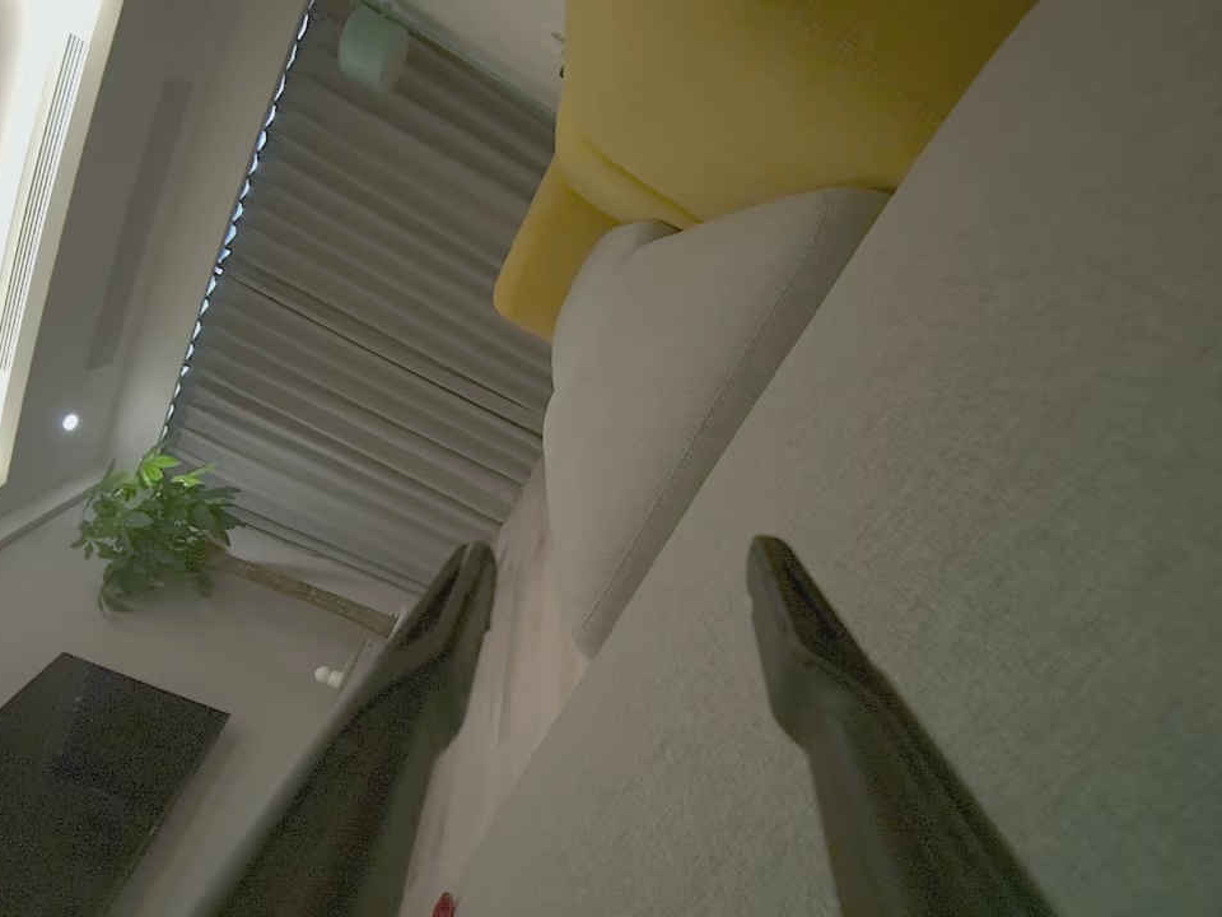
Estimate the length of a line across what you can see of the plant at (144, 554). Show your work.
Physical span ~ 73.4 cm
Endpoints: (118, 612), (183, 473)
Apparent span = sqrt((183 - 118)**2 + (612 - 473)**2) = 153 px
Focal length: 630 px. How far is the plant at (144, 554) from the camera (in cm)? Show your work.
Distance = focal length * physical span / apparent span = 630 * 73.4 / 153 = 302.2 cm
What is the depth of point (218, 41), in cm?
299.5
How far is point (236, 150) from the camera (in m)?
3.207
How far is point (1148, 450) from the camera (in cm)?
16.0
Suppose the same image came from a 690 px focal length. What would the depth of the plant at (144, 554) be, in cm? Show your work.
Distance = focal length * physical span / apparent span = 690 * 73.4 / 153 = 331.0 cm
